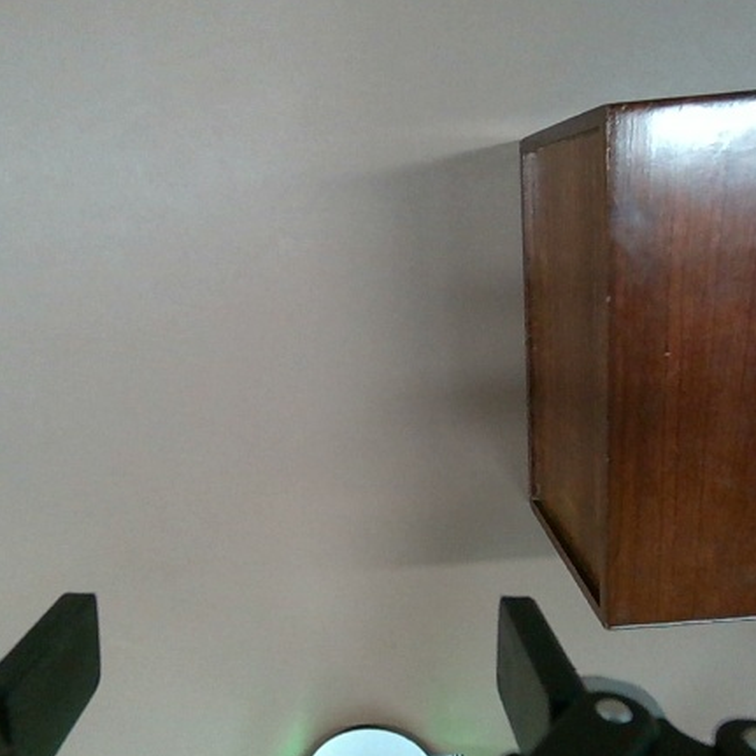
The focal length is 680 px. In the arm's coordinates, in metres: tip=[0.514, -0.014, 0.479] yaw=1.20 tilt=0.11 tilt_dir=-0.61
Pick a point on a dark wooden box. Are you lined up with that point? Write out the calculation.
Dark wooden box: pixel (711, 235)
Where the gripper would land: (343, 339)
Gap right in the image ≈ 0.230 m
Gap up in the image ≈ 0.092 m
Image right, in the arm's axes = (cos(yaw), sin(yaw)) = (cos(1.20), sin(1.20)) = (0.362, 0.932)
Image up, in the arm's axes = (-sin(yaw), cos(yaw)) = (-0.932, 0.362)
Move = gap right × image right + gap up × image up = 0.230 × (0.362, 0.932) + 0.092 × (-0.932, 0.362) = (-0.002, 0.248) m
New position = tip + move = (0.514, -0.014) + (-0.002, 0.248) = (0.512, 0.234) m
Distance to move = √((-0.002)² + 0.248²) = 0.248 m
Lined up (within 0.02 m)? 0.248 ≥ 0.02, so no
